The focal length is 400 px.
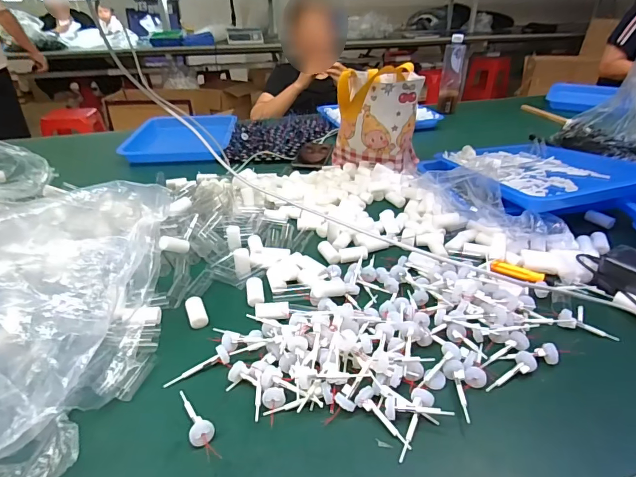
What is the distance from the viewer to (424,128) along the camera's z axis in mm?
1203

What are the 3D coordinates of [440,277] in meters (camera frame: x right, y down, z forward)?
(0.158, 0.050, 0.519)

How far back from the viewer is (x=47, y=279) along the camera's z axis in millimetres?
380

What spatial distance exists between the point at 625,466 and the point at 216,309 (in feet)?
1.415

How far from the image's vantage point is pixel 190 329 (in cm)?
47.9

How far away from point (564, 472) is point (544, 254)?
32.3cm

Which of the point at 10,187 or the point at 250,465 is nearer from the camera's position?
the point at 250,465

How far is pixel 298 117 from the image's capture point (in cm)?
124.3

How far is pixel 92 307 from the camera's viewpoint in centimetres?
37.6

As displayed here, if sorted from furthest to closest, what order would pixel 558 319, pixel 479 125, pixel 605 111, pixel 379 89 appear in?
pixel 479 125, pixel 605 111, pixel 379 89, pixel 558 319

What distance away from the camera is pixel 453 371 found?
40.4 cm

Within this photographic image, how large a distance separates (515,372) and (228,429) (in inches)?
11.32

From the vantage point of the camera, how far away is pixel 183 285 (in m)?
0.541

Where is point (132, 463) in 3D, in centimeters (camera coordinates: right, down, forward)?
(-15.3, 18.5, 33.2)

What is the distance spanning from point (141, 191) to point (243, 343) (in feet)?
0.670

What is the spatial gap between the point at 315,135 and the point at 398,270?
665 mm

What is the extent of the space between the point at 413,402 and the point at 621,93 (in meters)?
0.956

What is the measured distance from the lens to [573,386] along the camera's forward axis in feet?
1.354

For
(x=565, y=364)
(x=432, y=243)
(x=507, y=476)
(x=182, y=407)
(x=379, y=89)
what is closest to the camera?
(x=507, y=476)

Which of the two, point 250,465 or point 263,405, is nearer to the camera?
point 250,465

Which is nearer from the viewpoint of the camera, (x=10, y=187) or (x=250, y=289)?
(x=250, y=289)

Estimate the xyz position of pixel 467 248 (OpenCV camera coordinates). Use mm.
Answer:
(224, 15, 602)

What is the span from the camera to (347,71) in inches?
31.80
